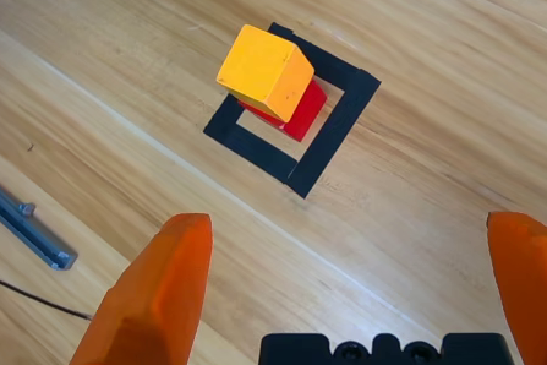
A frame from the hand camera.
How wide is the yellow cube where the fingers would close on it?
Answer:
5.1 centimetres
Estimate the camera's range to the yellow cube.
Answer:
28.3 centimetres
